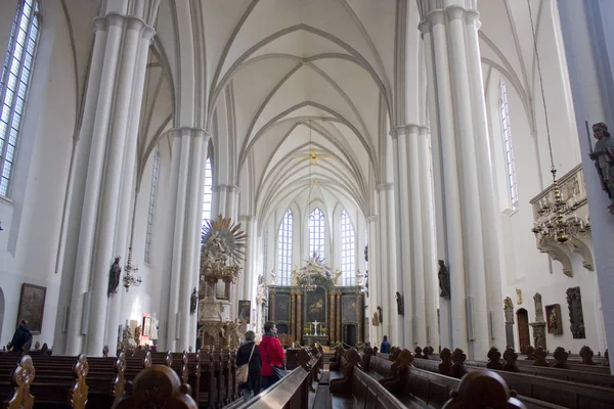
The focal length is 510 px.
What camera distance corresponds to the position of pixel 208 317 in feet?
59.7

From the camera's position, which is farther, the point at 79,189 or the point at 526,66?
the point at 526,66

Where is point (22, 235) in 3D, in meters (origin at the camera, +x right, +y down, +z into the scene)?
(-7.30, 0.80, 13.12)

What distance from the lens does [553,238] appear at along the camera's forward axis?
1196 cm

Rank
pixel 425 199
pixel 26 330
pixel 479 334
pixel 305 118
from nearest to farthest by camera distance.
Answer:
pixel 479 334 → pixel 26 330 → pixel 425 199 → pixel 305 118

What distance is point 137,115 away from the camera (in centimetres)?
992

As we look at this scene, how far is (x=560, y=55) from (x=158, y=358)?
12.1 metres

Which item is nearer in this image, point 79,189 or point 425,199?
point 79,189

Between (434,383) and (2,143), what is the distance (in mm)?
12459

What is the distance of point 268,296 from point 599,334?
27056 millimetres

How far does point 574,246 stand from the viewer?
1176 cm

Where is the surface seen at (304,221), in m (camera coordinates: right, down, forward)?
(-0.20, 1.31, 39.66)

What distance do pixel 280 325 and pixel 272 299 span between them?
1.95 m

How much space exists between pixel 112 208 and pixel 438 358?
630 cm

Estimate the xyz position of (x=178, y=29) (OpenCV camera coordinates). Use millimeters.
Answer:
(-3642, -4977, 14516)

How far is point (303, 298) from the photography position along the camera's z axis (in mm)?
36938

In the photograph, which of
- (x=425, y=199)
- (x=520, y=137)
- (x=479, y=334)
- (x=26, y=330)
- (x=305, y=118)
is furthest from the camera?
(x=305, y=118)

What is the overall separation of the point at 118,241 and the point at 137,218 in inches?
460

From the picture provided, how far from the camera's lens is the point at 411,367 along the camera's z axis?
502cm

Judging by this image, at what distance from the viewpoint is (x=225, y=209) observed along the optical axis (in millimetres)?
21547

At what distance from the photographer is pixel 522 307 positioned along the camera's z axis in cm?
1553

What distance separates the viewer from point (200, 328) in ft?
60.3

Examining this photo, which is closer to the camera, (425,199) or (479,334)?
(479,334)
